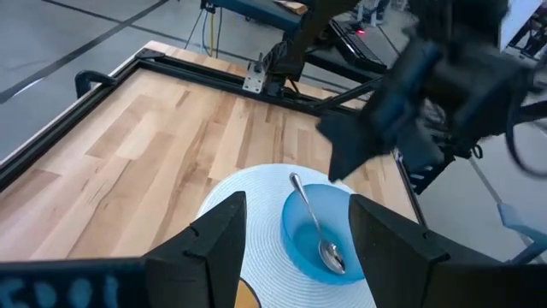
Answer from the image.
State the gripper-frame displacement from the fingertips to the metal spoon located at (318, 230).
right 6.5 cm, then down 24.1 cm, then forward 32.8 cm

